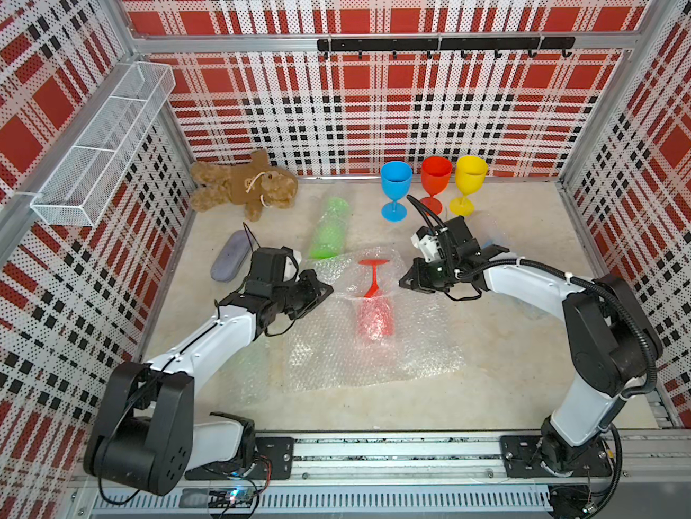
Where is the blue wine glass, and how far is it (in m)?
(394, 211), 1.146 m
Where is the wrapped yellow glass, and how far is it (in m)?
(468, 182), 1.053 m
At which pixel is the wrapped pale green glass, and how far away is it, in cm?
(250, 366), 78.7 cm
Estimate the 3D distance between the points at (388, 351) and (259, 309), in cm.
36.5
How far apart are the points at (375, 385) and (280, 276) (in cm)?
32.2
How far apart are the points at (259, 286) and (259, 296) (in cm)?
1.8
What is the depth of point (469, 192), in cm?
108.5
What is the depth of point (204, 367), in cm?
49.8
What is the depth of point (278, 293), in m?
0.735
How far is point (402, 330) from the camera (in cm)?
90.1
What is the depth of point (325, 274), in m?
0.885
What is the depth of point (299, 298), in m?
0.773
